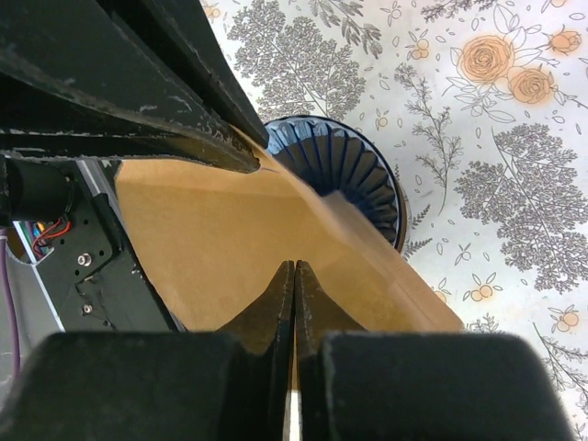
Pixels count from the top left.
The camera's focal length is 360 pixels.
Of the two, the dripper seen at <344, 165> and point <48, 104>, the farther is the dripper seen at <344, 165>.
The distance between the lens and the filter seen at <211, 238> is 15.2 centimetres.
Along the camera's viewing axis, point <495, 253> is 28.5 centimetres out.
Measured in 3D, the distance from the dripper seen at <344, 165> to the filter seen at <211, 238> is 7.4 centimetres.
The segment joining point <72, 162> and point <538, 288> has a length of 47.5 centimetres.
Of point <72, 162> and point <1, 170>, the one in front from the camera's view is point <1, 170>.
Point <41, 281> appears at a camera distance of 41.3 centimetres.
